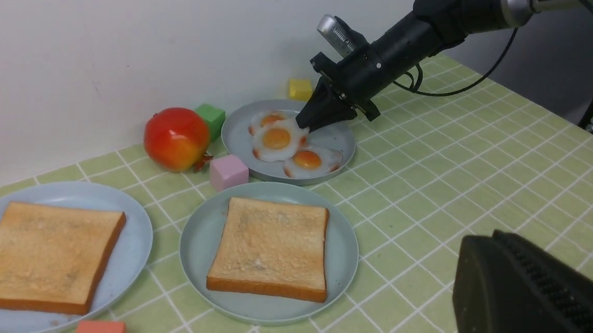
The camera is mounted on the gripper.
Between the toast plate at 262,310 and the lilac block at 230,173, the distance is 168mm.
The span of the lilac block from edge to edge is 46mm.
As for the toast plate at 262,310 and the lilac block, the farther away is the lilac block.
